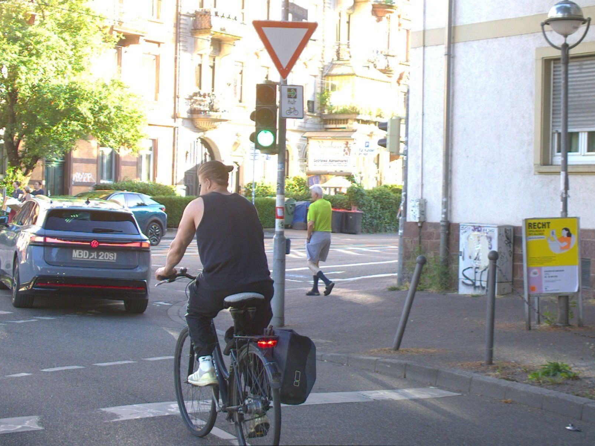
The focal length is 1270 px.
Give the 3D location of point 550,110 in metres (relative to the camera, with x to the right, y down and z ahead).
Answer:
(3.64, -1.60, 18.30)

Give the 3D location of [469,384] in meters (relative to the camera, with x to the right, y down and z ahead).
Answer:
(1.48, 1.39, 11.00)

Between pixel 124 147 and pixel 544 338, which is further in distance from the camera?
pixel 124 147

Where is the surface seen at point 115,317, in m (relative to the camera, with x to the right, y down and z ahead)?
(-2.40, 1.24, 16.81)

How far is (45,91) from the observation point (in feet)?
141

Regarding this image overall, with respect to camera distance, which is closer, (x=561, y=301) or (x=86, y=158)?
(x=561, y=301)

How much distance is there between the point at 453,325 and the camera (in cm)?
1548

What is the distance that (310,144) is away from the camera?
216 feet

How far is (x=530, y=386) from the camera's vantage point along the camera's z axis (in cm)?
1056

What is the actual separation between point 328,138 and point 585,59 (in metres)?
42.6

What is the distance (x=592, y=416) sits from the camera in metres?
9.47

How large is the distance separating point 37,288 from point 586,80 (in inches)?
318

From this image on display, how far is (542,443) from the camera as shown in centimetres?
854

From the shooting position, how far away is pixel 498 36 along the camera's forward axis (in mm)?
19164

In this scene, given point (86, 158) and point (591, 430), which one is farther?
point (86, 158)

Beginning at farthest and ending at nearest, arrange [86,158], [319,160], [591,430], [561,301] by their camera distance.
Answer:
[319,160], [86,158], [561,301], [591,430]

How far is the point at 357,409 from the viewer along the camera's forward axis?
964 cm

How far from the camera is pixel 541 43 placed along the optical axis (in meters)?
18.4

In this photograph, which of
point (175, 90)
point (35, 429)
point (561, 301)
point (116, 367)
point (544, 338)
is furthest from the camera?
point (175, 90)

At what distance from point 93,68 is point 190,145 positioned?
13488mm

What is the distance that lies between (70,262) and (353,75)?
51563 millimetres

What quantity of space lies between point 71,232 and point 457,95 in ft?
21.8

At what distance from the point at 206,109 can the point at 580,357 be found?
47.1 m
